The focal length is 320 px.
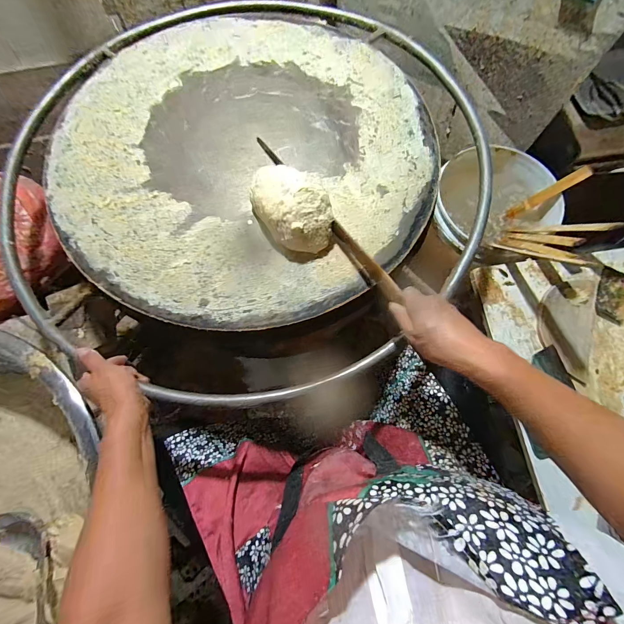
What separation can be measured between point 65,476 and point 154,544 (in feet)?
1.209

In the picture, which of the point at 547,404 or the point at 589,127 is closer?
the point at 547,404

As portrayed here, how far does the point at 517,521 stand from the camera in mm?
213

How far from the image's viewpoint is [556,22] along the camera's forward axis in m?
0.610

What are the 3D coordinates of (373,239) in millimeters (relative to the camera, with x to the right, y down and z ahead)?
(94, -110, 482)

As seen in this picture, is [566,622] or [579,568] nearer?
[566,622]

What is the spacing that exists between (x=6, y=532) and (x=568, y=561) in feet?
2.511

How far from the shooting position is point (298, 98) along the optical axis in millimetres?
563

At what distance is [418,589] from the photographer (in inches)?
7.92

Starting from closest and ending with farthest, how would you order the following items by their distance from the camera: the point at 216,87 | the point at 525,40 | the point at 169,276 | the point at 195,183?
1. the point at 169,276
2. the point at 195,183
3. the point at 216,87
4. the point at 525,40

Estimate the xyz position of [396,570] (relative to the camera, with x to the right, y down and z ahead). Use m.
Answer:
(0.056, 0.170, 0.209)

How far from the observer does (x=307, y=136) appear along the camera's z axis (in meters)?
0.535

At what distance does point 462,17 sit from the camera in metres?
0.688

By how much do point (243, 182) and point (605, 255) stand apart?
0.749m

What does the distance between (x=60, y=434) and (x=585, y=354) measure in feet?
3.224

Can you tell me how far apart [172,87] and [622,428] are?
772mm

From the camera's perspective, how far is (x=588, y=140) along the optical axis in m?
0.996

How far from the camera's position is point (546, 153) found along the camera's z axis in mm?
938

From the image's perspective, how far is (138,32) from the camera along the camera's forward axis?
2.202 ft

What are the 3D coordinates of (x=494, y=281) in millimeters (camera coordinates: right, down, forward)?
(369, -61, 636)

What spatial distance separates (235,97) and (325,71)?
0.574 feet

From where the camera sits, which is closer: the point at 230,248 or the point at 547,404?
the point at 547,404

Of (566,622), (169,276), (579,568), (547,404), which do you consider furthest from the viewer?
(169,276)
